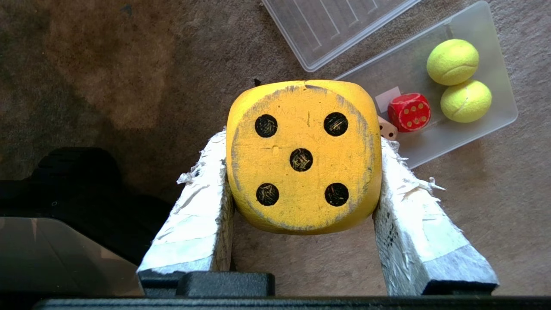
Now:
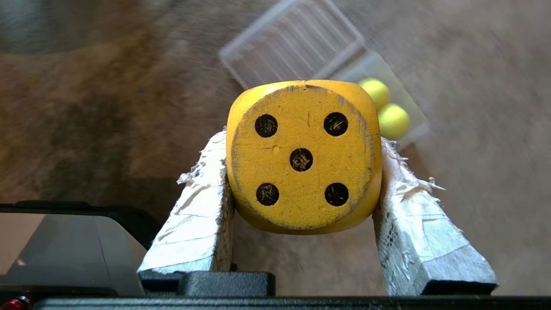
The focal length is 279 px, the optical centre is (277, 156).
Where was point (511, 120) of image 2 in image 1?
out of view
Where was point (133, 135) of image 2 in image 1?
[123, 73]
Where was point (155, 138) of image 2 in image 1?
[153, 81]
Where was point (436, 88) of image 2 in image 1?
[539, 55]
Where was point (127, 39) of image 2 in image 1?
out of view
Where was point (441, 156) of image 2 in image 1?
[506, 146]
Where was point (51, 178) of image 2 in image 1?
[24, 117]
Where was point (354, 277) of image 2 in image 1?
[369, 255]
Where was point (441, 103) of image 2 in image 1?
[535, 78]
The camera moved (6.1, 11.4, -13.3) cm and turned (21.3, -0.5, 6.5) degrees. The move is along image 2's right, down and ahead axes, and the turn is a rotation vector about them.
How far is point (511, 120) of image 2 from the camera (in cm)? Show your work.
Match in image 1: out of view, so can't triangulate
Depth by eye: about 60.6 cm
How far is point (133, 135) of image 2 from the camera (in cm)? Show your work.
Match in image 1: (123, 73)
Lens distortion: small
Corrected for the turn = (123, 73) rotated by (-21.3, 0.5, -6.5) degrees = (128, 196)
Parallax in y = 196 - 135 = 61 px
Pixels from centre = 196 - 156 = 40 px
Depth = (focal length * move down - pixels from centre * move ahead) / parallax = (279 * 11.4 - 40 * (-13.3)) / 61 = (3180.6 - (-532)) / 61 = 3712.6 / 61 = 60.9 cm
